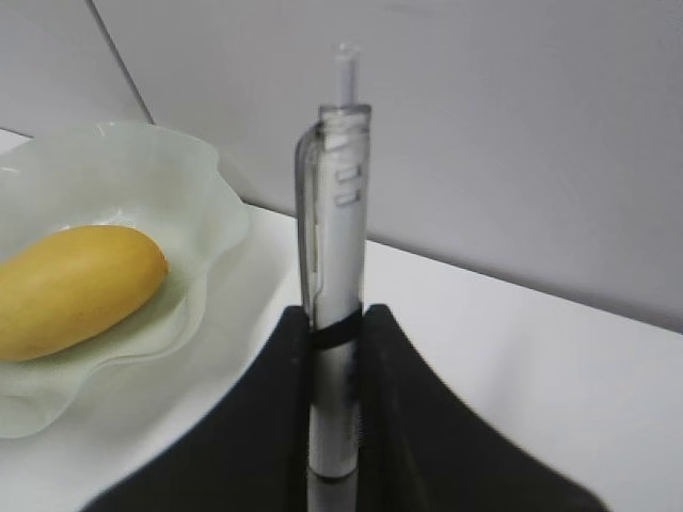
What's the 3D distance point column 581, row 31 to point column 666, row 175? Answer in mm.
The distance is about 70 mm.
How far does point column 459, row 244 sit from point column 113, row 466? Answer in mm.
Straight line: 209 mm.
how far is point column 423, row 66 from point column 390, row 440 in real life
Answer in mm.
Around 174 mm.
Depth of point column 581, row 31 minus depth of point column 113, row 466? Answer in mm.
About -78 mm.
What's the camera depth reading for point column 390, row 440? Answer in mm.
It's about 73 mm away.
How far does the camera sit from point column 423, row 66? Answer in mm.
That's 215 mm.
